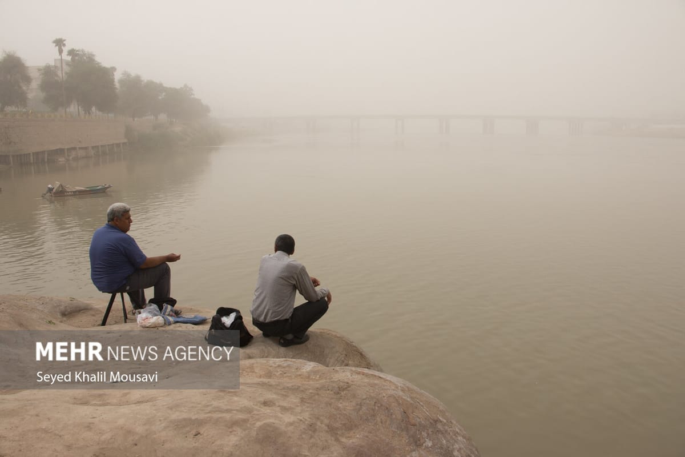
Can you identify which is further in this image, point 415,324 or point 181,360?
point 415,324

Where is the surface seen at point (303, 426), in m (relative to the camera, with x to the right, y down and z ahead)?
(-0.28, 1.44, 3.83)

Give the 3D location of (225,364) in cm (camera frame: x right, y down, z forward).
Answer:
(-119, 137, 535)

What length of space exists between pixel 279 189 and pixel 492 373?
24.7 meters

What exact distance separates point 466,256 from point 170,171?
3388 cm

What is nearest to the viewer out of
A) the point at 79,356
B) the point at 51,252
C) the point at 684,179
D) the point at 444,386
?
the point at 79,356

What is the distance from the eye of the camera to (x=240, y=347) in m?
6.00

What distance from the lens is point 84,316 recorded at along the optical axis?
26.9 feet

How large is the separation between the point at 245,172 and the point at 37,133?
18805 millimetres

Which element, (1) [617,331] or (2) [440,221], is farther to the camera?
(2) [440,221]

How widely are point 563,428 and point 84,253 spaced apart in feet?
46.5

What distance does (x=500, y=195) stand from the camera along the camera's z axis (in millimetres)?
28250

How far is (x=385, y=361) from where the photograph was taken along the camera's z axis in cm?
868

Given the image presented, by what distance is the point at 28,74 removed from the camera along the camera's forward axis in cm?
5694

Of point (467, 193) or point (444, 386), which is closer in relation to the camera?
point (444, 386)

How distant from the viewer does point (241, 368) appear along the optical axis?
16.8ft

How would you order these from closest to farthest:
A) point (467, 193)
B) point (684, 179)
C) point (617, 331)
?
point (617, 331) < point (467, 193) < point (684, 179)

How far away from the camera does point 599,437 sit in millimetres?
6691

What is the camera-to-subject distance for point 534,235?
1803cm

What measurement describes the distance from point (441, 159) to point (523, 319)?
157ft

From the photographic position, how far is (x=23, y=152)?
4366 centimetres

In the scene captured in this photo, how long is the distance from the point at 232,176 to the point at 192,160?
1744 centimetres

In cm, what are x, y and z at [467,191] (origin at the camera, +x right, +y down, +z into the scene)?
(710, -209, 2991)
